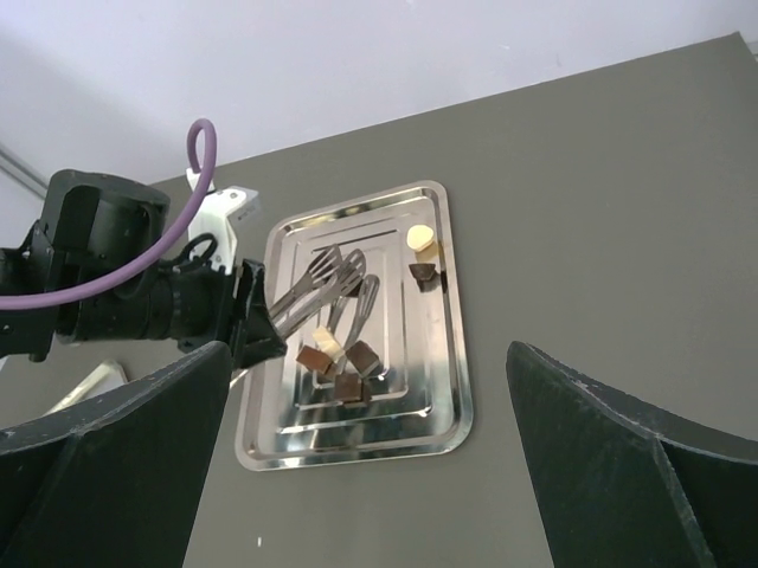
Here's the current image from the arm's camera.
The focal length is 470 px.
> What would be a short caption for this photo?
Robot arm over a metal tray
> Approach-axis distance from fingertips to the steel tray @ column 456, row 355, please. A rough figure will do.
169 mm
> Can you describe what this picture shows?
A black robot arm with a purple cable reaches over a shiny metal tray holding forks, small blocks and other little pieces on a grey table, with two dark gripper fingers in the foreground.
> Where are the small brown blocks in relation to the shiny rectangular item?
The small brown blocks are lying on the shiny metal tray.
> I need to line up with the steel tray @ column 456, row 355. How far sideways? A rough figure will do.
right by 83 mm
